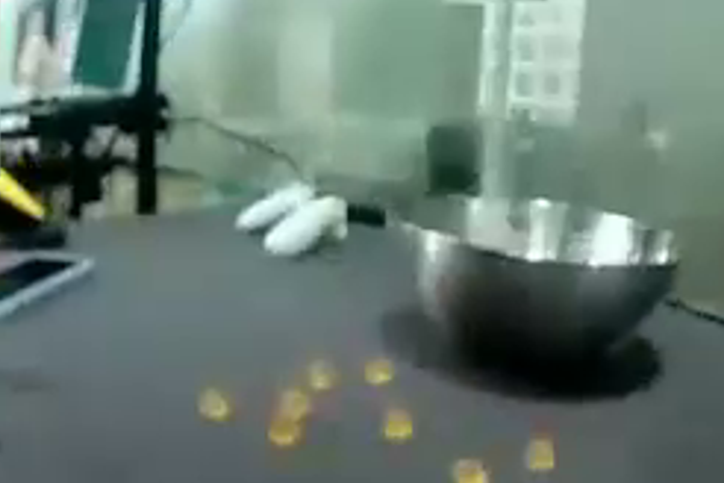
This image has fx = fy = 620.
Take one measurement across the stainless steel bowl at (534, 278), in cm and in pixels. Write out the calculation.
True size ≈ 14.7 cm
Opposite edges: (419, 275), (666, 289)
Size in pixels = √((666 - 419)² + (289 - 275)²) = 247 px
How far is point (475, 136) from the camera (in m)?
0.848
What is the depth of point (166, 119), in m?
0.987
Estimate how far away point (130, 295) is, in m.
0.494
